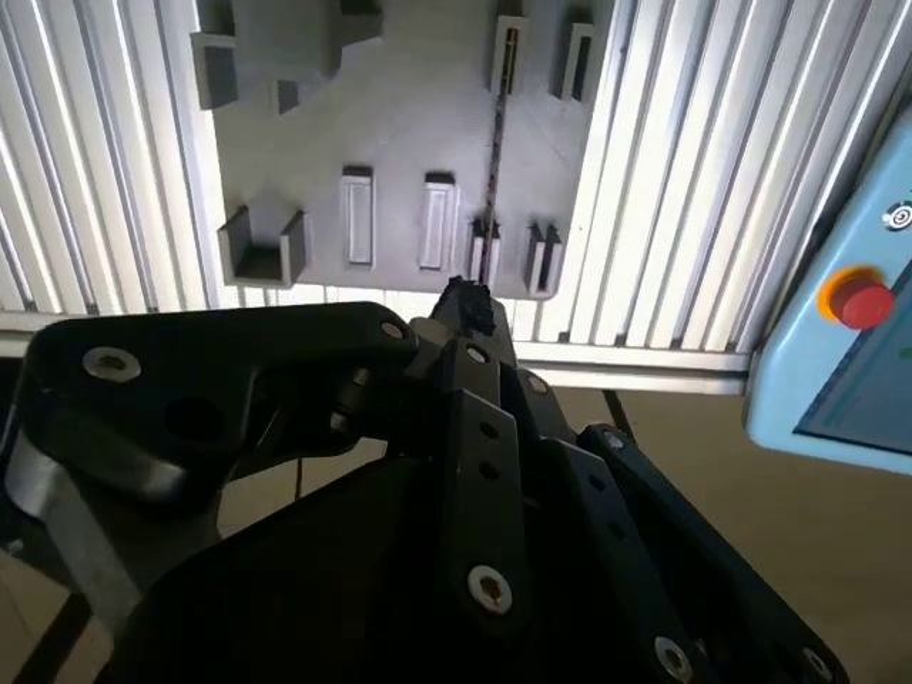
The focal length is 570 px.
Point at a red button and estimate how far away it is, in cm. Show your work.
Pixel: (862, 299)
Edge pixels: (837, 286), (885, 319)
Size in pixels = √((885 - 837)² + (319 - 286)²) = 58 px
Actual size ≈ 3.2 cm
Depth = focal length × actual size / size in pixels = 570 × 3.2 / 58 = 31.4 cm
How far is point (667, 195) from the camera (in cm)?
33.7
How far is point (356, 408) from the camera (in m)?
0.104
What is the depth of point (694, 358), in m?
0.396
